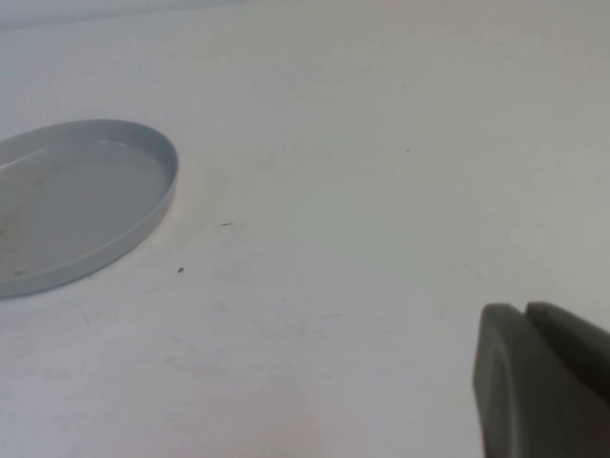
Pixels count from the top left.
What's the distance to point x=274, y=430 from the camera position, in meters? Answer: The camera is 0.254 m from point x=274, y=430.
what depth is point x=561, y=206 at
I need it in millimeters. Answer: 356 mm.
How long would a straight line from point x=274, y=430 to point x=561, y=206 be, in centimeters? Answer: Close to 22.6 cm.
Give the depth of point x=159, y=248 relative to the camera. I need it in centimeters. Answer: It's about 35.5 cm away.
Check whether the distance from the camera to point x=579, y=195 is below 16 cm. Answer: No.
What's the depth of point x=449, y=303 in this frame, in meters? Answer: That's 0.303 m.
